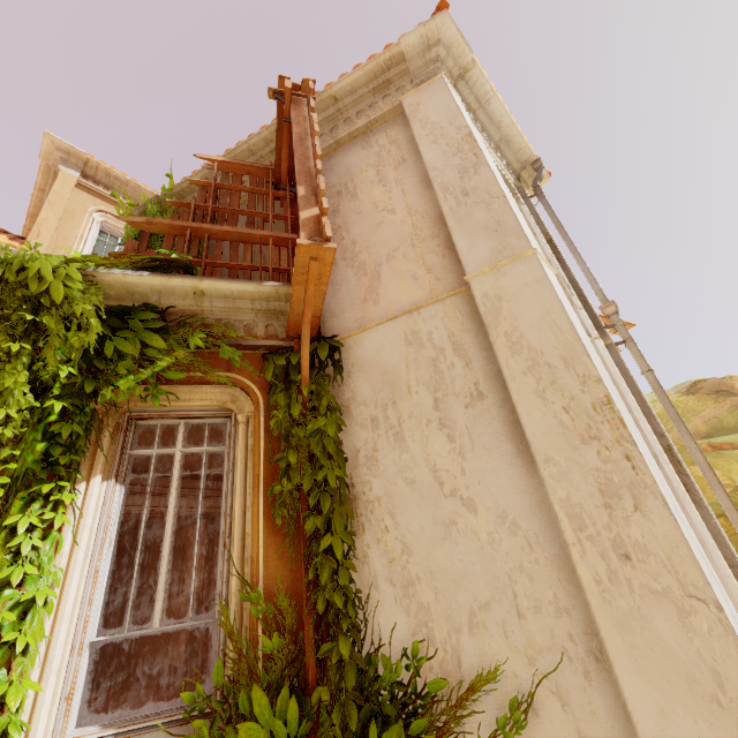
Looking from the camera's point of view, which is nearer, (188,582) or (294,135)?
(294,135)

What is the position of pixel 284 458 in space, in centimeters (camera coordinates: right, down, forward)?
(-86, 91, 375)

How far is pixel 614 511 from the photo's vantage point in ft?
8.30

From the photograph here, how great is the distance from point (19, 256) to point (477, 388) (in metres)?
4.57

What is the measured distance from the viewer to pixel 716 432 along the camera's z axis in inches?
623

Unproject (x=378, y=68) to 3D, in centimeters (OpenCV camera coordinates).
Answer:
(15, -473, 581)

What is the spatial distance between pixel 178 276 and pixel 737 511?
679 centimetres

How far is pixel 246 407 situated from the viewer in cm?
418

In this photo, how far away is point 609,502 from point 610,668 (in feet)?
3.30

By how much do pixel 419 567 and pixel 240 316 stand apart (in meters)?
3.29

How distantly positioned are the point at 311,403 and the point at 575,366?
8.29ft

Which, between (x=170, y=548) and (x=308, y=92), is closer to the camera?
(x=170, y=548)

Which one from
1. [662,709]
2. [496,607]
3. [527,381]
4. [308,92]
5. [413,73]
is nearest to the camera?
[662,709]

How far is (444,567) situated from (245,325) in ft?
10.8

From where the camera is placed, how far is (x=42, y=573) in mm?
2889

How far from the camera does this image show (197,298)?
4.20m

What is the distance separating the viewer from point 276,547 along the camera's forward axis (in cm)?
342

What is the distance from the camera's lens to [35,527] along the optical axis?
3.05 m

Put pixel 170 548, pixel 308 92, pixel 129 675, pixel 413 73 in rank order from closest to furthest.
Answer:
pixel 170 548, pixel 308 92, pixel 413 73, pixel 129 675

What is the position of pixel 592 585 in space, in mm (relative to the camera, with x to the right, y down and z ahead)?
(1463, 1418, 2420)

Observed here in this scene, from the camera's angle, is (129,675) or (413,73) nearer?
(413,73)

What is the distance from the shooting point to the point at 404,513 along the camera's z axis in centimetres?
328

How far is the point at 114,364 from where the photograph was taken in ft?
12.4
